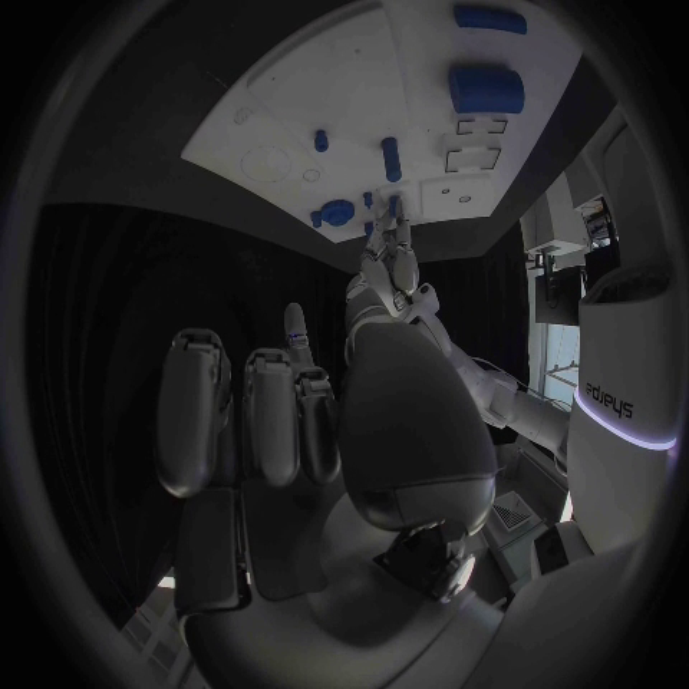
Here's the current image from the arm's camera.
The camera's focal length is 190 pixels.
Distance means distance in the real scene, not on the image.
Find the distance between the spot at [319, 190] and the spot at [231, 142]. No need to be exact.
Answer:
145 millimetres
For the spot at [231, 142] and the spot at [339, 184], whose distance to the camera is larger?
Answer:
The spot at [339, 184]
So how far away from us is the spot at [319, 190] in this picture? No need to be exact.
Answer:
261 millimetres
